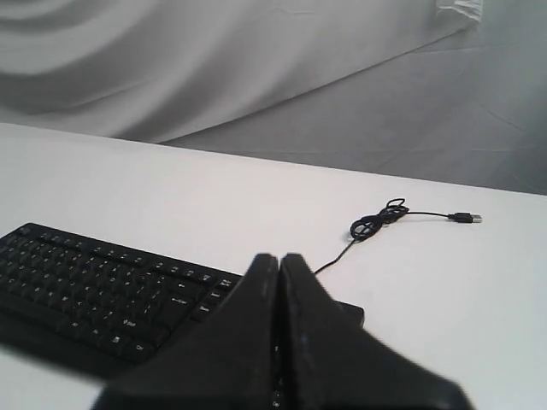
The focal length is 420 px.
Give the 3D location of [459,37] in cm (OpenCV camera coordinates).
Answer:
(34.0, -27.7, 77.5)

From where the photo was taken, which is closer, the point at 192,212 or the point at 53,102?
the point at 192,212

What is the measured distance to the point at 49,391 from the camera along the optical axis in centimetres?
33.7

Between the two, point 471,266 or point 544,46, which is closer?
point 471,266

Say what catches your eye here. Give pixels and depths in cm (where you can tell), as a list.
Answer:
- keyboard [95,289]: 41.7 cm
- coiled cable [376,221]

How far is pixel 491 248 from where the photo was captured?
0.475 meters

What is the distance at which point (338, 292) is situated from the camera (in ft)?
1.392

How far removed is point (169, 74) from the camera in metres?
0.960

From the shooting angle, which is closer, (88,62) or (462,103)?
(462,103)

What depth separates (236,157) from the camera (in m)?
0.736

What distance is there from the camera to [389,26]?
805mm

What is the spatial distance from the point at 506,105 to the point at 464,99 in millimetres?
73

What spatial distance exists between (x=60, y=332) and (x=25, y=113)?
951mm

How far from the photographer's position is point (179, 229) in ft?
1.775

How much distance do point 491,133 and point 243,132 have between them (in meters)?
0.534

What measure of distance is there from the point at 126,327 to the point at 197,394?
35.6 centimetres

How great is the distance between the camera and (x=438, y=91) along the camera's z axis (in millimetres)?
835

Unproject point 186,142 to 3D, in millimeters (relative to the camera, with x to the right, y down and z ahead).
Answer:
(-218, -119, 1072)
